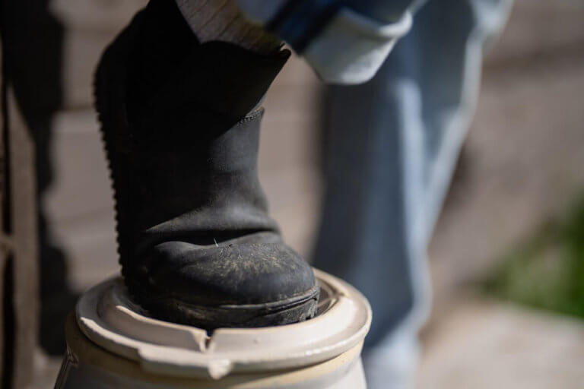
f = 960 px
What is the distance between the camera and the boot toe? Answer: Roughly 589 mm.
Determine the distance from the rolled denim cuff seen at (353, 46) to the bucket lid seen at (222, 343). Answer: Roughly 196 mm.
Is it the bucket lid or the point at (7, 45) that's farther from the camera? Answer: The point at (7, 45).
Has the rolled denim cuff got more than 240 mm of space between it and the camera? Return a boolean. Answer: True
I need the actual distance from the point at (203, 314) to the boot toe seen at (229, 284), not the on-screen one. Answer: Roughly 26 mm.
